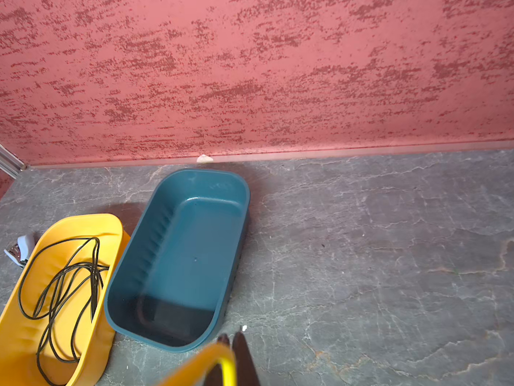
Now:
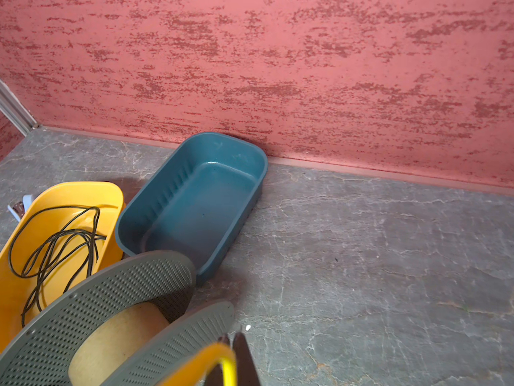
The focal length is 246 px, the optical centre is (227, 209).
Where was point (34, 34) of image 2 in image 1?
[2, 82]
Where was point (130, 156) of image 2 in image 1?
[114, 180]
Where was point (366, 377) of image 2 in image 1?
[364, 358]
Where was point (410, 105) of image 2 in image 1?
[371, 80]
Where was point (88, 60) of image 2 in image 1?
[57, 96]
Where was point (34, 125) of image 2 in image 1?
[21, 167]
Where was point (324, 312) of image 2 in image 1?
[316, 300]
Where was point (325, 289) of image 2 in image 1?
[315, 277]
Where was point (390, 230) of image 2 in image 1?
[373, 206]
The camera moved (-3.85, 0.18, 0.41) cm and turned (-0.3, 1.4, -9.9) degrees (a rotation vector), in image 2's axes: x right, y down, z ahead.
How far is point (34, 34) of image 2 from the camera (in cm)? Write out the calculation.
Same point in image 1: (2, 82)
Lens distortion: small, but non-square pixels can throw off triangulation
Depth ~ 45.5 cm
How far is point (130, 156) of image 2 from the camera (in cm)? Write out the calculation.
Same point in image 1: (114, 180)
Lens distortion: small
Corrected for the turn = (114, 180) rotated by (0.3, -1.4, 9.9) degrees = (113, 159)
Parallax in x = 113 - 130 = -17 px
Pixels from centre = 113 - 227 = -114 px
Depth = (focal length * move right - pixels from centre * move ahead) / parallax = (246 * (-3.85) - (-114) * 0.41) / (-17) = (-947.1 - (-46.74)) / (-17) = -900.36 / (-17) = 53.0 cm
